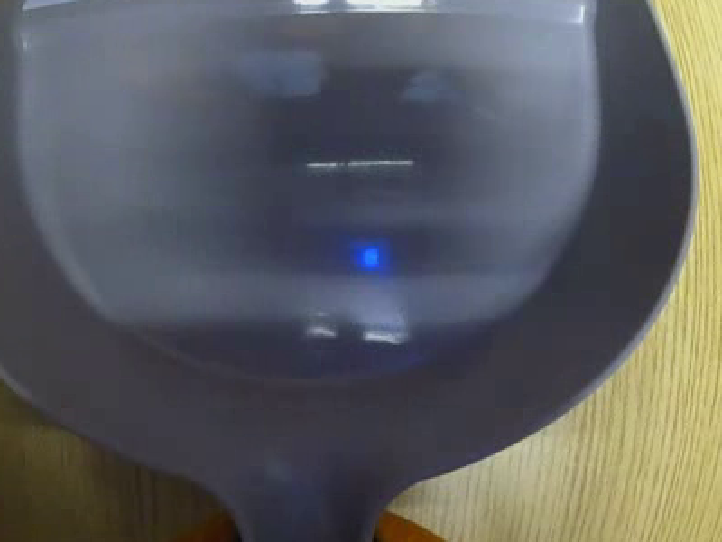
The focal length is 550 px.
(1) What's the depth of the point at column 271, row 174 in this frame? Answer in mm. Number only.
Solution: 150
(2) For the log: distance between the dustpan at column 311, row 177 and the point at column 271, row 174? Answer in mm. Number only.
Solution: 11
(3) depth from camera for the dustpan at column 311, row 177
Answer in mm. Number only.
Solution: 150
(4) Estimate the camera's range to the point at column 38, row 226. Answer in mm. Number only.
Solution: 141
